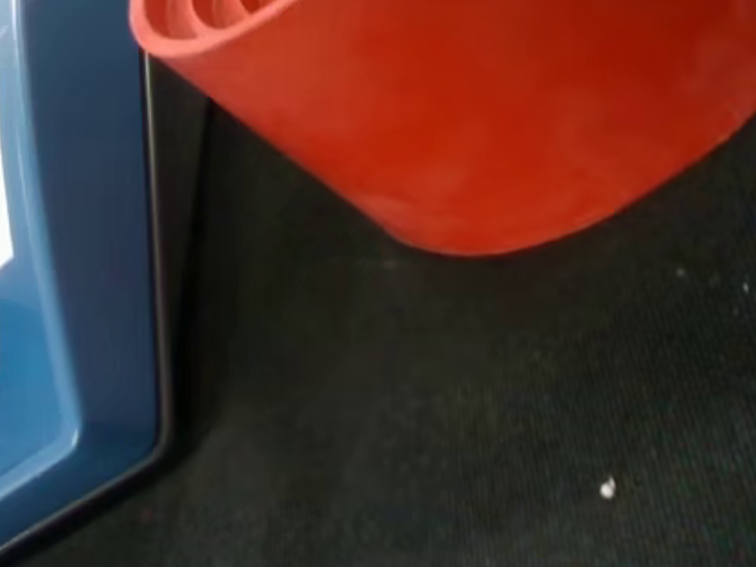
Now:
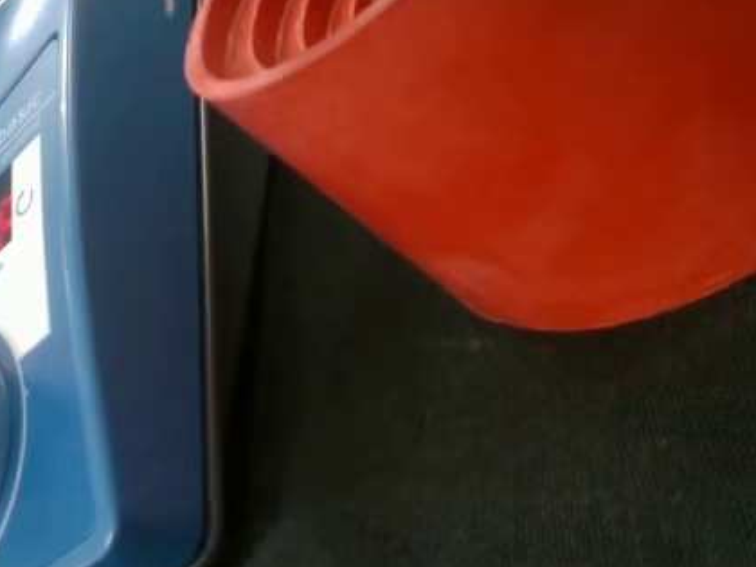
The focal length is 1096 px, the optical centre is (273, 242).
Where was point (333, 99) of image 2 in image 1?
[262, 66]
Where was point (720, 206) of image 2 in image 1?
[590, 156]
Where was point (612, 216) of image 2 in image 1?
[501, 165]
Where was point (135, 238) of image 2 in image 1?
[87, 168]
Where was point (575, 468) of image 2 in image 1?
[467, 375]
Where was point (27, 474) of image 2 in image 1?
out of view
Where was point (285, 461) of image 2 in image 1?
[226, 365]
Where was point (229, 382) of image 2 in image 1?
[176, 296]
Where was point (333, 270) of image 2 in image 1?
[269, 191]
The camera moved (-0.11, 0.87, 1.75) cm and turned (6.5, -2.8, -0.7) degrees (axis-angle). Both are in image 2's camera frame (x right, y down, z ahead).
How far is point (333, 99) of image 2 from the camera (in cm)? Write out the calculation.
Same point in image 1: (262, 66)
Lens distortion: small
With the camera's turn undone = (262, 66) rotated by (-6.5, 2.8, 0.7) degrees = (317, 192)
Disparity in y = 192 − 99 = 93 px
Pixels from centre = 192 − 242 = -50 px
Depth = (focal length × move down − pixels from centre × move ahead) / disparity = (1096 × 0.87 − (-50) × 1.75) / 93 = (953.52 − (-87.5)) / 93 = 1041.02 / 93 = 11.2 cm
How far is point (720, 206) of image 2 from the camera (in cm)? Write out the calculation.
Same point in image 1: (590, 156)
Lens distortion: small
With the camera's turn undone = (590, 156) rotated by (-6.5, 2.8, 0.7) degrees = (648, 284)
Disparity in y = 284 − 206 = 78 px
Pixels from centre = 284 − 242 = 42 px
Depth = (focal length × move down − pixels from centre × move ahead) / disparity = (1096 × 0.87 − 42 × 1.75) / 78 = (953.52 − 73.5) / 78 = 880.02 / 78 = 11.3 cm
